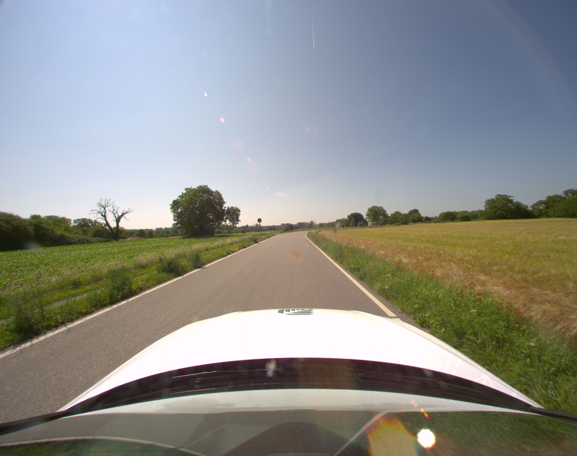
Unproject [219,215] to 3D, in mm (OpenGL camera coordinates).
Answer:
(-20206, 3155, -60068)

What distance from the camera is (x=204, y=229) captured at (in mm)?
60993

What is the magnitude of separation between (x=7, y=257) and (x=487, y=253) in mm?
46599

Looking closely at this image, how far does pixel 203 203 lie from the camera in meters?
55.7

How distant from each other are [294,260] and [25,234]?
2307 inches

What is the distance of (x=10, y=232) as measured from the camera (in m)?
38.3

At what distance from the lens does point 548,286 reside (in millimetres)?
3907

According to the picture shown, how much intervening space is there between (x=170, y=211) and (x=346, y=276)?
6594 cm

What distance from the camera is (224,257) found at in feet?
37.6

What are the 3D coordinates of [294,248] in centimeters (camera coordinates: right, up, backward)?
(14, -159, -1602)

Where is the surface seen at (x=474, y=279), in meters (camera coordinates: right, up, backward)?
(3.74, -1.08, -4.43)

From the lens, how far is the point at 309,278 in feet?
20.7

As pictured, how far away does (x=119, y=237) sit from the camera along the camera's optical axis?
6454 cm

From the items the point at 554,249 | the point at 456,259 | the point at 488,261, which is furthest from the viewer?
the point at 554,249

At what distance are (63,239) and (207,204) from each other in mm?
30074

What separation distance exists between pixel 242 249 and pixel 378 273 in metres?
11.5

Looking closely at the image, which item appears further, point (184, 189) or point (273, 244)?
point (184, 189)

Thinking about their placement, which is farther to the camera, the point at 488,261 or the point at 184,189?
the point at 184,189

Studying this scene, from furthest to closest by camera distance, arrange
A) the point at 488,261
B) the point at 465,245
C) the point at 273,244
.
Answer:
the point at 273,244 > the point at 465,245 > the point at 488,261

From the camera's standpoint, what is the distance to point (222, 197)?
6241 cm

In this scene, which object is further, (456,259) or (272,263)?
(272,263)

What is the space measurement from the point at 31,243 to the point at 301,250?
2244 inches

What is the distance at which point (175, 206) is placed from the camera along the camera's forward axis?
5796 cm
